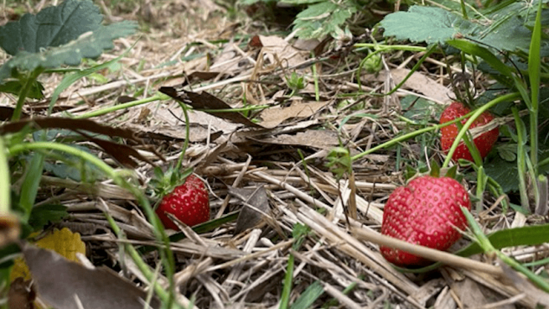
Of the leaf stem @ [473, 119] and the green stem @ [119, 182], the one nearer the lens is the green stem.
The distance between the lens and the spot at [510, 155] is 14.6 inches.
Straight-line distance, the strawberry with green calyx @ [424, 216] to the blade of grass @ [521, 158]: 2.6 inches.
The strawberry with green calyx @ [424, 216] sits 12.2 inches from the camera.
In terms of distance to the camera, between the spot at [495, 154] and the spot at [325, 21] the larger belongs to the spot at [325, 21].
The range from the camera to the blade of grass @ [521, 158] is 13.9 inches.
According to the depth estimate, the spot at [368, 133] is 16.5 inches from the camera.
